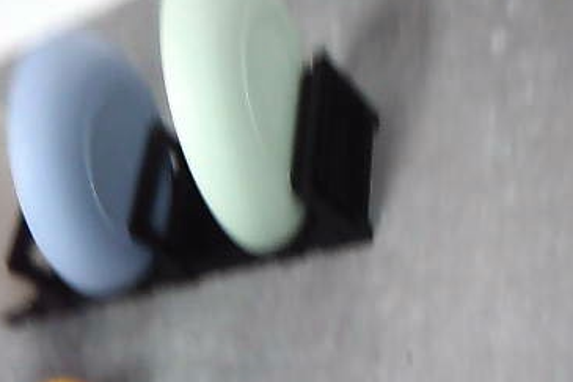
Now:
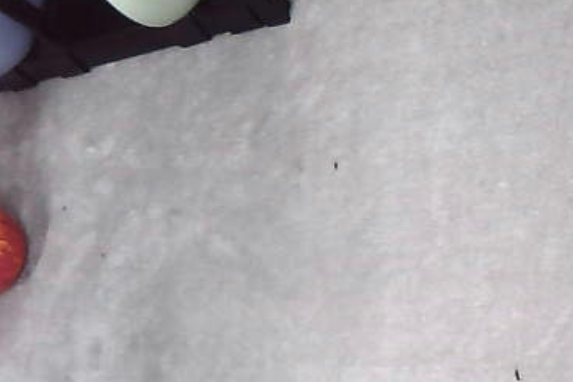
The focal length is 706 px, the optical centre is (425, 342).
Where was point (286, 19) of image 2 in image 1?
[369, 242]
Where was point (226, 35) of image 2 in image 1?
[318, 255]
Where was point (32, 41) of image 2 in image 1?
[152, 262]
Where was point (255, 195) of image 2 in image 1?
out of view
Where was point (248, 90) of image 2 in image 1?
[336, 296]
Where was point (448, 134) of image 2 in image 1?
[509, 331]
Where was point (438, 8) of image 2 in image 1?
[500, 230]
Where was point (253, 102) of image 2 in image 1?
[339, 306]
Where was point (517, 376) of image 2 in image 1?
out of view
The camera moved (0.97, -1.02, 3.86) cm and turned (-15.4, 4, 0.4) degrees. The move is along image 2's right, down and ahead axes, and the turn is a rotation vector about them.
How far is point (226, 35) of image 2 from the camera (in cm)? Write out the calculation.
In image 1: (318, 255)
Lens distortion: small
With the camera's turn undone = (318, 255) rotated by (15.4, -4, -0.4) degrees = (255, 49)
Parallax in x = 255 − 226 = 29 px
Pixels from centre = 255 − 425 = -170 px
Depth = (focal length × move right − pixels from centre × move ahead) ÷ parallax = (706 × 0.97 − (-170) × 3.86) ÷ 29 = (684.82 − (-656.2)) ÷ 29 = 1341.02 ÷ 29 = 46.2 cm
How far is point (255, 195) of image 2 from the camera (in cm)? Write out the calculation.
In image 1: out of view, so can't triangulate
Estimated depth ≈ 43.4 cm
